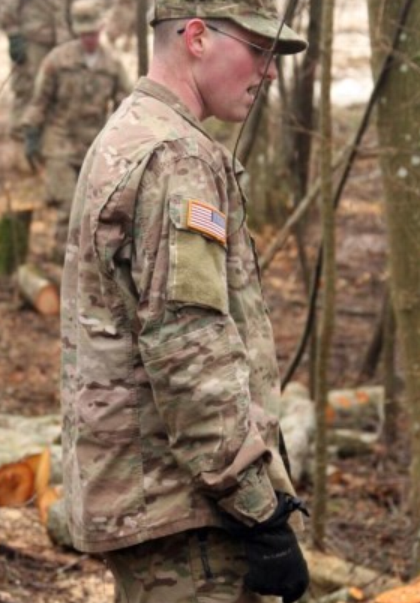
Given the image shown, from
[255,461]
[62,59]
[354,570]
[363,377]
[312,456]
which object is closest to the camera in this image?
[255,461]

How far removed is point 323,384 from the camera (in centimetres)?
694

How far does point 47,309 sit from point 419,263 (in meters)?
6.26

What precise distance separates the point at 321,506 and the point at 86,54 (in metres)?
7.20

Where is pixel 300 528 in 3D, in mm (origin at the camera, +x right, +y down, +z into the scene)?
(218, 545, 3397)

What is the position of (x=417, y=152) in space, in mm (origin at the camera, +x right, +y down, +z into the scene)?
(913, -656, 6226)

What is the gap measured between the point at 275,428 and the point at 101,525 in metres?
0.45

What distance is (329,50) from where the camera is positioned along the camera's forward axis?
653 cm

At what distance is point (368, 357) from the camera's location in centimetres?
1095

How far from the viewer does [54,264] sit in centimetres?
1313

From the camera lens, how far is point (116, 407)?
3.08m

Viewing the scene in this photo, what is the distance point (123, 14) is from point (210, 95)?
15.2 metres

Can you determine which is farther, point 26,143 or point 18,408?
point 26,143

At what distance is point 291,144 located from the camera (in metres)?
12.0

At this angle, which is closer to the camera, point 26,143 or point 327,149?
point 327,149

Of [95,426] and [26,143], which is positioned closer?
[95,426]

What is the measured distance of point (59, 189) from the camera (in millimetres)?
13453

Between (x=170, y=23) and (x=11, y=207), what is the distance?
10.3 metres

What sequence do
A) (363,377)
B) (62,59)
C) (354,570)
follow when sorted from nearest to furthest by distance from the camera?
1. (354,570)
2. (363,377)
3. (62,59)

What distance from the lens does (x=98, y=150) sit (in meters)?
3.13

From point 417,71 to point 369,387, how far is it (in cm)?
449

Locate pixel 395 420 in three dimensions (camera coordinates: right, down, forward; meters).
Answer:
(1.27, 0.82, 9.72)

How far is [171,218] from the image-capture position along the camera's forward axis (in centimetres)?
296
